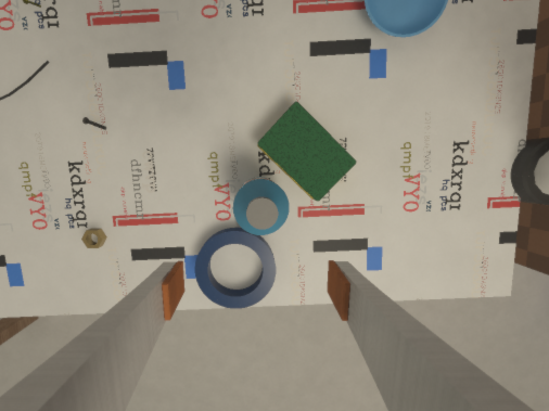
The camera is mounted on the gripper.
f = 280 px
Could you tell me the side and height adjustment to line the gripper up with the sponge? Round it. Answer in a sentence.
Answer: Jog 6 cm to the right and 5 cm up.
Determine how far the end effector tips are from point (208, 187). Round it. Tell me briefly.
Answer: 28 cm from the fingertips.
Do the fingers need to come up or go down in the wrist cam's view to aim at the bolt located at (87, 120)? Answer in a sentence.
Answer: Go up to aim at the bolt located at (87, 120).
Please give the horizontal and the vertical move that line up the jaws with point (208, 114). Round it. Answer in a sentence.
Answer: Shift 6 cm to the left and 10 cm up.
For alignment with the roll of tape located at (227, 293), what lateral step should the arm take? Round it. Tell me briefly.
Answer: 4 cm to the left, roughly.
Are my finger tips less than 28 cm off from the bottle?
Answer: Yes
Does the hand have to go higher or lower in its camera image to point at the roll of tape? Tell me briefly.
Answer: Needs to go down.
